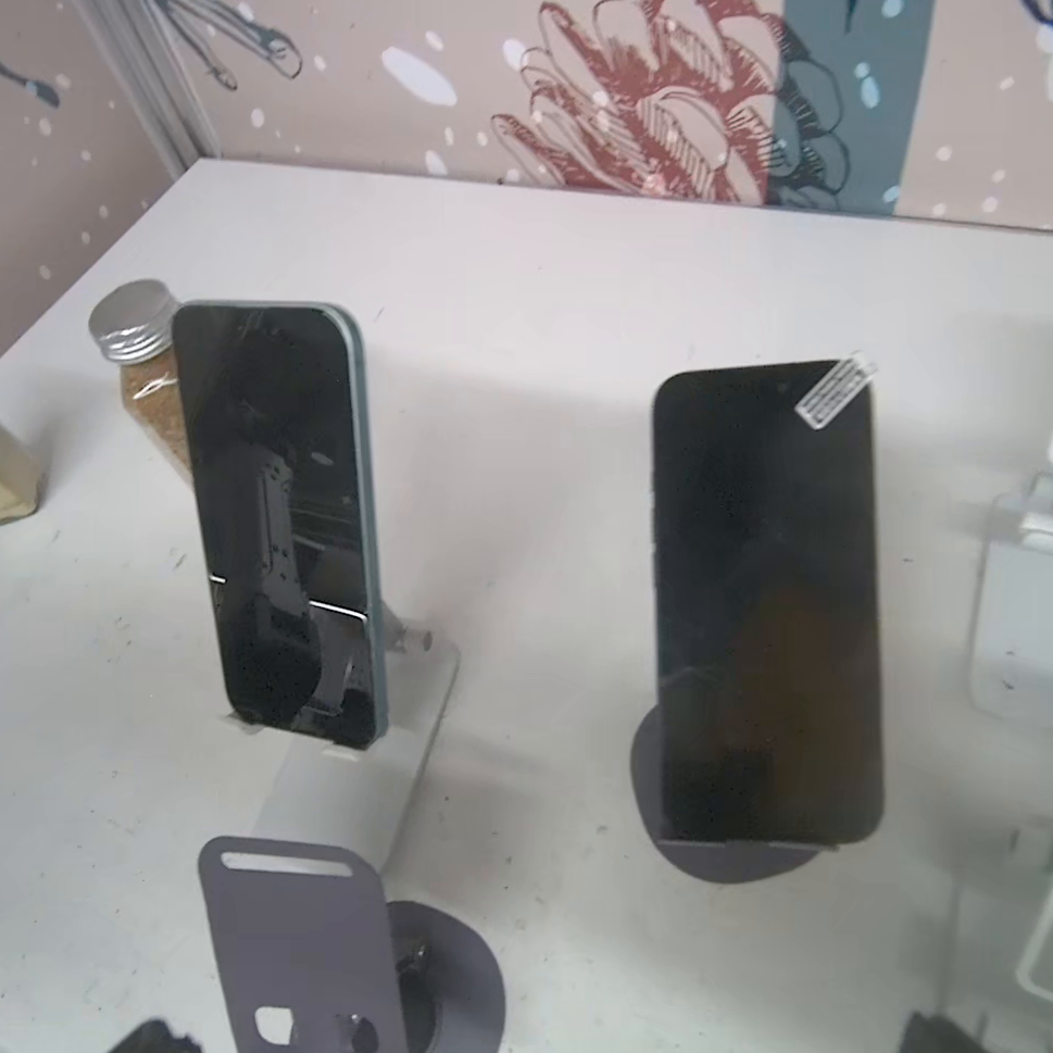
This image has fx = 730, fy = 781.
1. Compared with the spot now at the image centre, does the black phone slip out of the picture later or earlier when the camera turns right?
Later.
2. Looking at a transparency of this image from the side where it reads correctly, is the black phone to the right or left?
Right.
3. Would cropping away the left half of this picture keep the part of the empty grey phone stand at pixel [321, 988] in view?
No.
